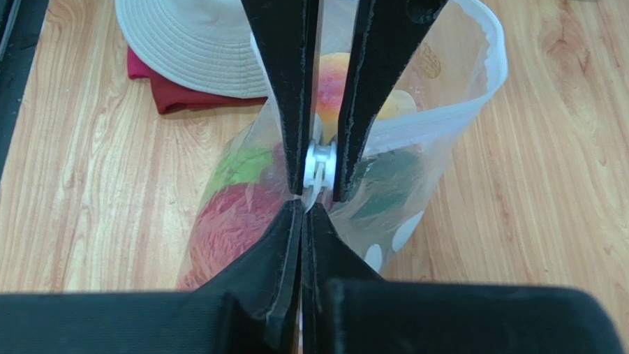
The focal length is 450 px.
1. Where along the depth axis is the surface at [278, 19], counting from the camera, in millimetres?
103 mm
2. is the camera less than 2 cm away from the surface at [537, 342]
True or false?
false
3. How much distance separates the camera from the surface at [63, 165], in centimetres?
38.2 cm
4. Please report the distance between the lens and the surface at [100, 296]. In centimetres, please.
3.4 cm
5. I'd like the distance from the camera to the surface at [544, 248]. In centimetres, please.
40.8 cm
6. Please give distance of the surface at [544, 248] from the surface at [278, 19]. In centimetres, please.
38.5 cm
